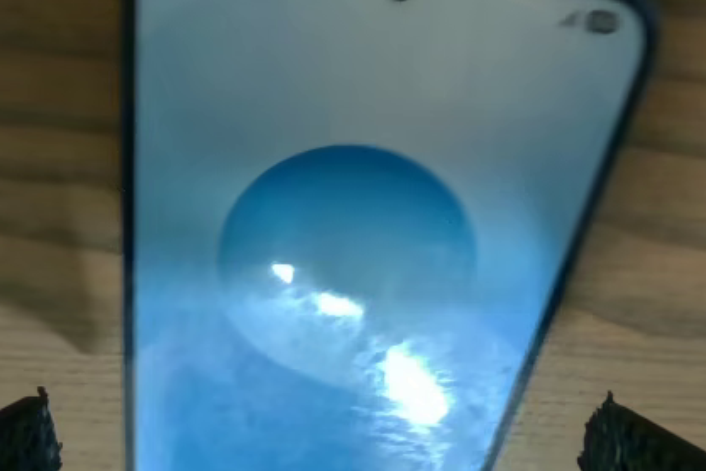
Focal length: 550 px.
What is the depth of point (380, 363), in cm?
10.2
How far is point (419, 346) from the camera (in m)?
0.100
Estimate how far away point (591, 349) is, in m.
0.111
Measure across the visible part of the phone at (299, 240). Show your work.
Actual size: about 7.7 cm
Edge pixels: (126, 240), (576, 240)
Size in pixels = 576 - 126 = 450 px
